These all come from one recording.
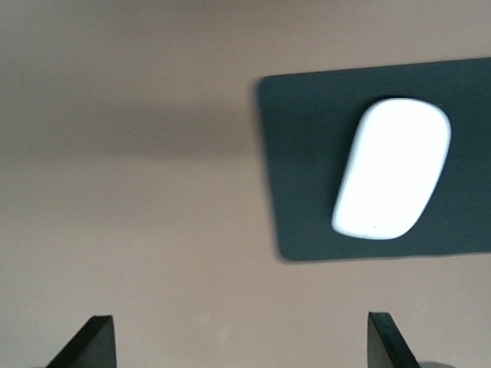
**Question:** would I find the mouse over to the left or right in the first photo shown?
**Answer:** right

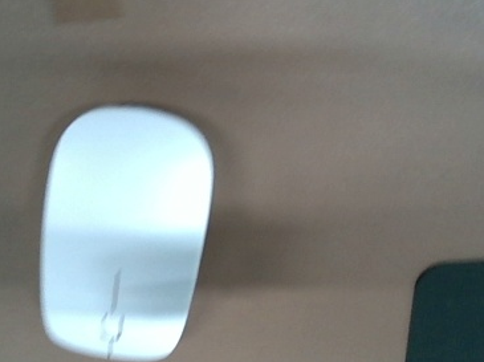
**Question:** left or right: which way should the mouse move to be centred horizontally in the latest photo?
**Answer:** right

